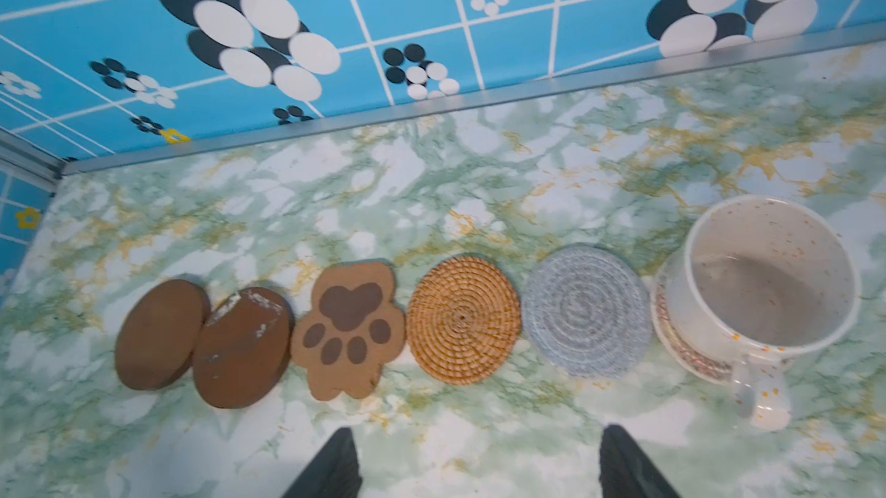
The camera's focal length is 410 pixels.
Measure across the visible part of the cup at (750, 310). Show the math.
Real size ≈ 13.4 cm
Edge pixels: (700, 376), (821, 218)
Apparent size = √((821 − 700)² + (376 − 218)²) = 199 px
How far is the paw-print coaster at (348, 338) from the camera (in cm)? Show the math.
Real size ≈ 11.8 cm
Edge pixels: (343, 265), (350, 395)
Apparent size = √((350 − 343)² + (395 − 265)²) = 130 px
Distance = focal length × real size / apparent size = 410 × 11.8 / 130 = 37.2 cm
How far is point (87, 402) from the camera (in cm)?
43.6
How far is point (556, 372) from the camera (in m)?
0.336
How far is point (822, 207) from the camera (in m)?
0.339
